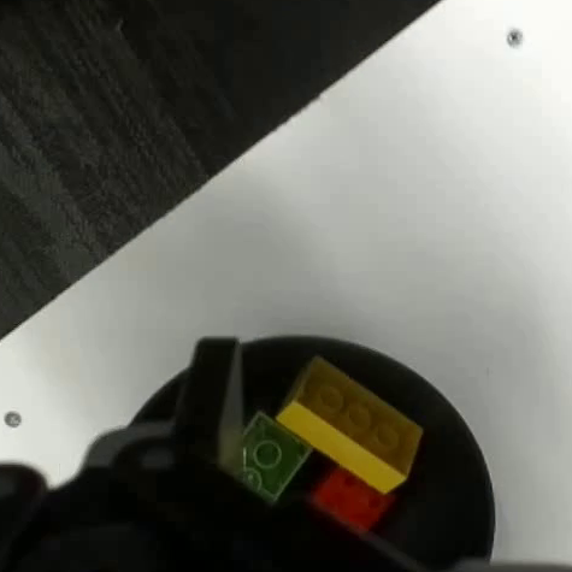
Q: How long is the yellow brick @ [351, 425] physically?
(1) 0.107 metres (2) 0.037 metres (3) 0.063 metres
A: (3) 0.063 metres
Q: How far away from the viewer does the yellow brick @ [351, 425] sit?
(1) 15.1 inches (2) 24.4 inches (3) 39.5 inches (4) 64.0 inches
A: (1) 15.1 inches
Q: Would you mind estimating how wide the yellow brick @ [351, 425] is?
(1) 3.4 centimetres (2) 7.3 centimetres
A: (1) 3.4 centimetres
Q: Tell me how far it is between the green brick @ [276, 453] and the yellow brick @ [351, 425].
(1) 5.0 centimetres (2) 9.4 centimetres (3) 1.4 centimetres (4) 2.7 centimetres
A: (1) 5.0 centimetres
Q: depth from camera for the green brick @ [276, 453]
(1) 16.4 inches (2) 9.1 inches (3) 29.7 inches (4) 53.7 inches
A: (1) 16.4 inches
